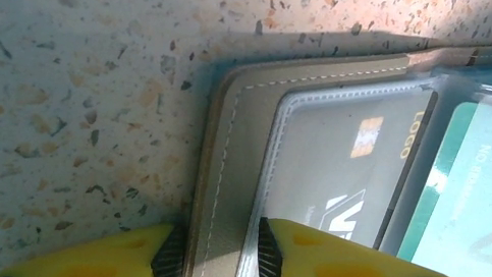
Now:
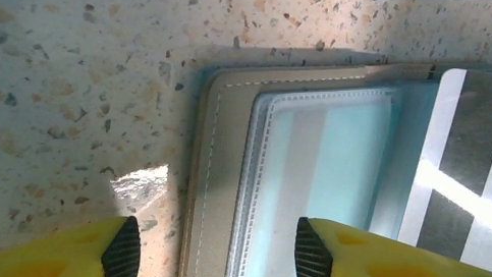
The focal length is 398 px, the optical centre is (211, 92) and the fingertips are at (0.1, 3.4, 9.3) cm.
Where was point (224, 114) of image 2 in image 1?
[241, 121]
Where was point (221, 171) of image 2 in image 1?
[234, 185]
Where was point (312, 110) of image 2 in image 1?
[341, 109]
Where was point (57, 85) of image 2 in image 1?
[25, 91]
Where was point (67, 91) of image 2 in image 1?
[39, 98]
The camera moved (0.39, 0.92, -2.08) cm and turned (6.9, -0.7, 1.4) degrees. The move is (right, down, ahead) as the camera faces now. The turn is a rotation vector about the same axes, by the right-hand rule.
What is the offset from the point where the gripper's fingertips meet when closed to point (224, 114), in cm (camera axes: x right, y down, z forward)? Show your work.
In image 1: (241, 121)
Lens distortion: small
With the camera's turn undone = (241, 121) rotated by (-6.9, 0.7, -1.4) degrees = (248, 169)
Shift in y = 169 - 114 = 55 px
Pixels from centre = 169 - 92 = 77 px
Depth = (focal length * move down - pixels from centre * move ahead) / shift = (398 * 0.92 - 77 * (-2.08)) / 55 = (366.16 - (-160.16)) / 55 = 526.32 / 55 = 9.6 cm
Right of the camera = (x - centre x) * depth / focal length = (224 - 211) * 9.6 / 398 = 0.3 cm
Down from the camera = (y - centre y) * depth / focal length = (114 - 92) * 9.6 / 398 = 0.5 cm
Offset = (right, down, depth) - fingertips = (0.3, 0.5, 9.6) - (0.1, 3.4, 9.3) = (0.2, -2.9, 0.3) cm
Between the fingers? no
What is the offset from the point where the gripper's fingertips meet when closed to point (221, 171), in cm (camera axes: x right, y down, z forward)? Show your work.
In image 1: (234, 185)
Lens distortion: small
With the camera's turn undone = (234, 185) rotated by (-6.9, 0.7, -1.4) degrees = (243, 237)
Shift in y = 237 - 171 = 66 px
Pixels from centre = 237 - 92 = 145 px
Depth = (focal length * move down - pixels from centre * move ahead) / shift = (398 * 0.92 - 145 * (-2.08)) / 66 = (366.16 - (-301.6)) / 66 = 667.76 / 66 = 10.1 cm
Right of the camera = (x - centre x) * depth / focal length = (221 - 211) * 10.1 / 398 = 0.3 cm
Down from the camera = (y - centre y) * depth / focal length = (171 - 92) * 10.1 / 398 = 2.0 cm
Offset = (right, down, depth) - fingertips = (0.3, 2.0, 10.1) - (0.1, 3.4, 9.3) = (0.2, -1.4, 0.8) cm
Between the fingers? maybe
